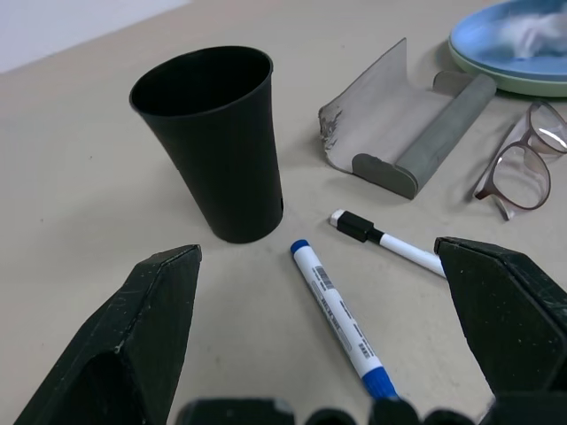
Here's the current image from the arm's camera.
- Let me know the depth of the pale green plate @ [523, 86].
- 11.8 in
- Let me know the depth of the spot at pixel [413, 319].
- 7.5 in
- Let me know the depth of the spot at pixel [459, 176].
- 9.9 in
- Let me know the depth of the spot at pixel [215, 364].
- 7.3 in
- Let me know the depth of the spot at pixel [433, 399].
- 6.5 in
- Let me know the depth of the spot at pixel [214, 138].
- 6.8 in
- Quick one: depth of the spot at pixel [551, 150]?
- 10.1 in
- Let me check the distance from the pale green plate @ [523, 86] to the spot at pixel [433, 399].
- 10.9 in
